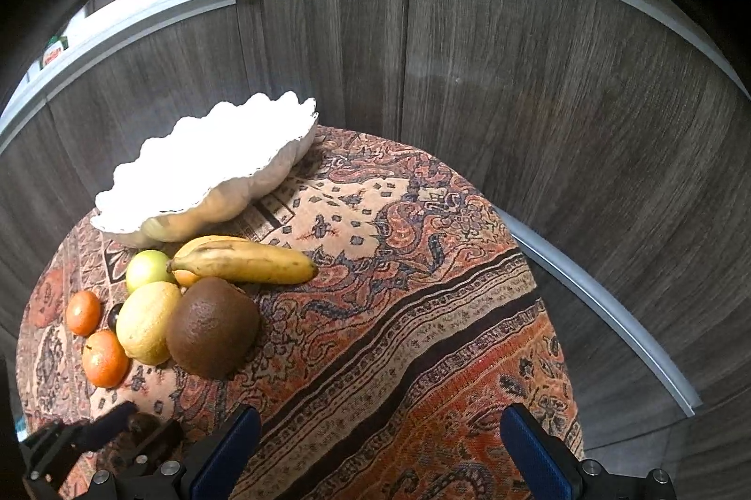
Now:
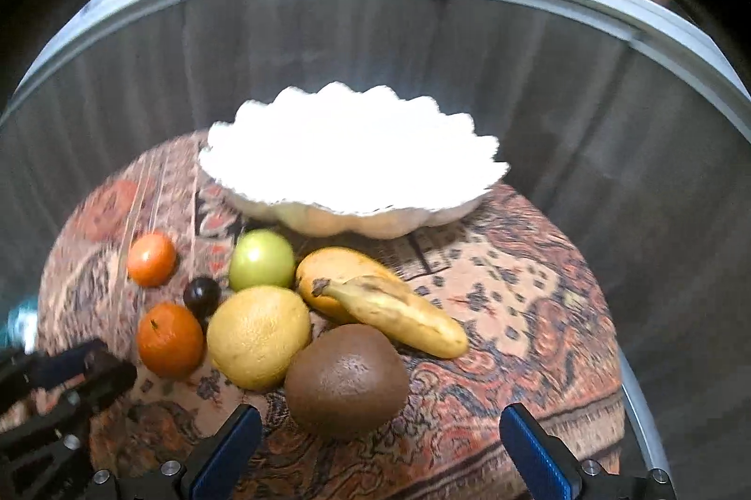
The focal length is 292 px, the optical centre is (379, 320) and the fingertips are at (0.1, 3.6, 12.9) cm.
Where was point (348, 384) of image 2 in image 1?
[193, 319]
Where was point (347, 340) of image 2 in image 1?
[191, 291]
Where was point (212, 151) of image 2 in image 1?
[101, 214]
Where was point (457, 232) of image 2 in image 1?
[297, 185]
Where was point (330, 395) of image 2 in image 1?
[187, 334]
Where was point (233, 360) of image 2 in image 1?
[131, 341]
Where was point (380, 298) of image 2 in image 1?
[210, 253]
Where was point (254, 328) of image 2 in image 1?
[136, 312]
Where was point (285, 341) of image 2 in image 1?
[159, 313]
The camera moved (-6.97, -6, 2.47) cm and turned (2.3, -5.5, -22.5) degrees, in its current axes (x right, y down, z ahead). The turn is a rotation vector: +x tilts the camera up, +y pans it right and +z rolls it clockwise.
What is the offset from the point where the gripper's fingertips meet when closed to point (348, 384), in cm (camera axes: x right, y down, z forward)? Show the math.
In image 1: (193, 319)
Lens distortion: too large to triangulate
Depth by eye ≈ 12.7 cm
Right of the camera = (x − centre x) × depth / focal length = (348 − 379) × 12.7 / 292 = -1.3 cm
Down from the camera = (y − centre y) × depth / focal length = (384 − 320) × 12.7 / 292 = 2.8 cm
From the fingertips = (right, down, depth) − fingertips = (-1.3, 2.8, 12.7) − (0.1, 3.6, 12.9) = (-1.4, -0.8, -0.2) cm
Is that point where the fingertips would close? yes
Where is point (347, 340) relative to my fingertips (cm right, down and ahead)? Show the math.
In image 1: (191, 291)
Lens distortion: too large to triangulate
Depth by eye ≈ 13.6 cm
Right of the camera = (x − centre x) × depth / focal length = (347 − 379) × 13.6 / 292 = -1.5 cm
Down from the camera = (y − centre y) × depth / focal length = (340 − 320) × 13.6 / 292 = 0.9 cm
From the fingertips = (right, down, depth) − fingertips = (-1.5, 0.9, 13.6) − (0.1, 3.6, 12.9) = (-1.6, -2.7, 0.7) cm
Is that point where the fingertips would close? no
